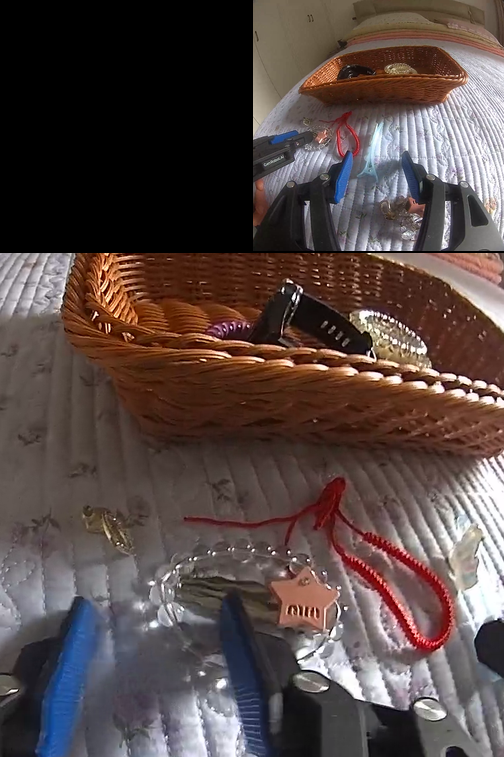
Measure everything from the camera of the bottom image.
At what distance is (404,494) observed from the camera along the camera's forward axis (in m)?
0.19

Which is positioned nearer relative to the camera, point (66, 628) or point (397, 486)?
point (66, 628)

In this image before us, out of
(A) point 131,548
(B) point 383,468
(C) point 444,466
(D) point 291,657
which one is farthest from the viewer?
(C) point 444,466

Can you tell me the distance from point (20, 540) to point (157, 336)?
0.08 m

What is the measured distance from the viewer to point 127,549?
0.437 ft

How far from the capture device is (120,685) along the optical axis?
4.10 inches

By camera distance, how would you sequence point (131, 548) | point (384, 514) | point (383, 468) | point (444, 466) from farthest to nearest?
point (444, 466)
point (383, 468)
point (384, 514)
point (131, 548)

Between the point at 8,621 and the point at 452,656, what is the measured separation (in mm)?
161

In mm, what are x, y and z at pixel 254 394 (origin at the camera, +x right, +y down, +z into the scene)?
(2, -38, 136)

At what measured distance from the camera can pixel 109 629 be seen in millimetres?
114

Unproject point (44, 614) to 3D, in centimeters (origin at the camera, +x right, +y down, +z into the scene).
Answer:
(-6.2, 3.4, 11.0)

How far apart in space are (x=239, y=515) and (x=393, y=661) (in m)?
0.08

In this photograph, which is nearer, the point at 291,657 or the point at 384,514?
the point at 291,657

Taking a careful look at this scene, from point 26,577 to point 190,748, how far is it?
7.4 cm

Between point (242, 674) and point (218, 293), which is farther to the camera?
point (218, 293)

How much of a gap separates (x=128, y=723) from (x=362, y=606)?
0.09 m

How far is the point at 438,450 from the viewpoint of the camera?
22.0cm

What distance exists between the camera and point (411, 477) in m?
0.20

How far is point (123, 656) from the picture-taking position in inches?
4.32

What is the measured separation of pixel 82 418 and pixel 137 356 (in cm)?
7.5

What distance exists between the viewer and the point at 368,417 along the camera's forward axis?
0.17 metres

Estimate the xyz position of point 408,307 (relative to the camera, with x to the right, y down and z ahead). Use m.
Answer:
(0.138, -0.159, 0.293)

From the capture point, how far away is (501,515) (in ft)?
0.68
